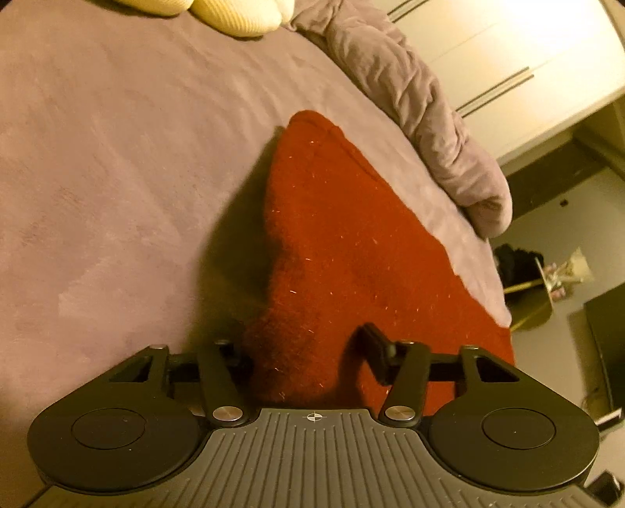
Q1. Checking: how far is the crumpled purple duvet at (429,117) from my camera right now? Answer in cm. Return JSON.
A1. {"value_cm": 66.4}

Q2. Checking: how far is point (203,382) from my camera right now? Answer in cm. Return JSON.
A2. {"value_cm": 7.3}

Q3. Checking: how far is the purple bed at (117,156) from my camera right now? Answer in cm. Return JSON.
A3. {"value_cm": 13.4}

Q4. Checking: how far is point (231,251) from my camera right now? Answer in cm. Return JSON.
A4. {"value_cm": 17.2}

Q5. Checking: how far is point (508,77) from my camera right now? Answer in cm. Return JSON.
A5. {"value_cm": 134.0}

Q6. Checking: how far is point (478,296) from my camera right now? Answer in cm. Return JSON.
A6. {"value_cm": 54.8}

